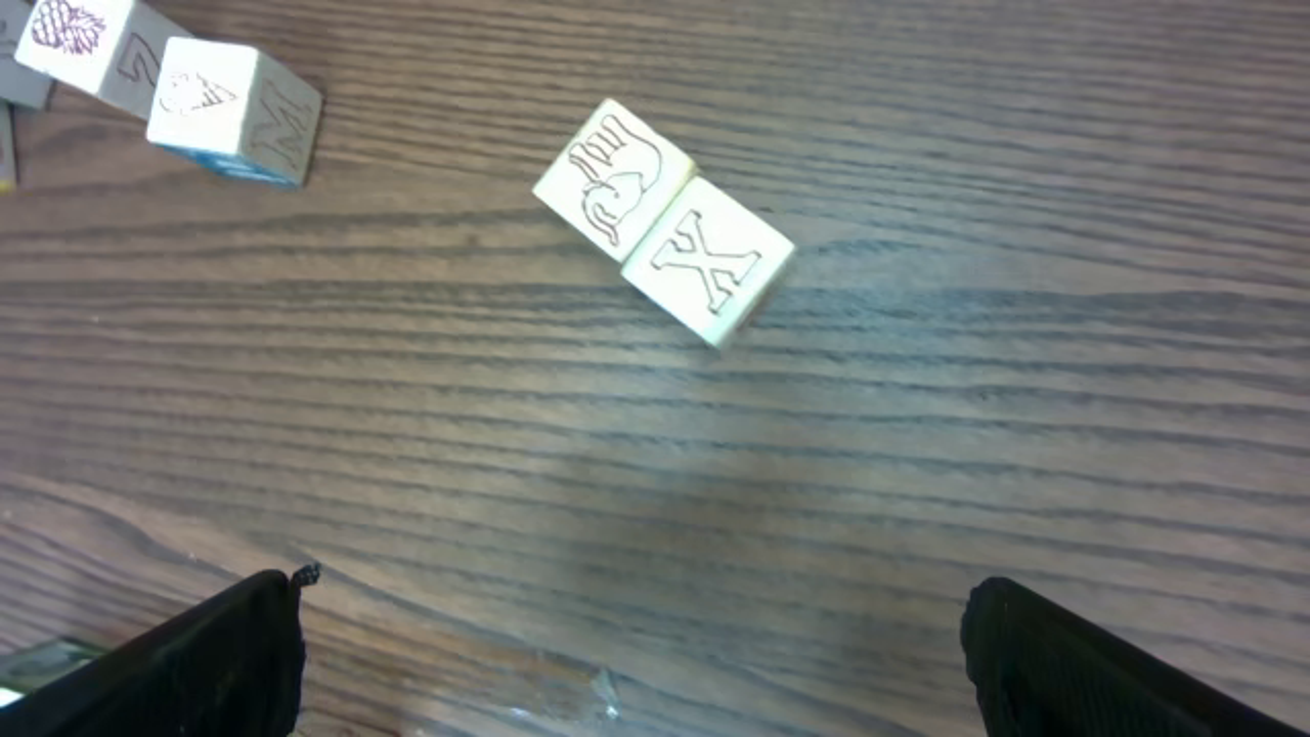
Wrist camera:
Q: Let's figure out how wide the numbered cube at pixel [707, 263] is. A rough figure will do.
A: approx. 3 centimetres
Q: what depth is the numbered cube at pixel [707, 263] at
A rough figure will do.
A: approx. 16 centimetres
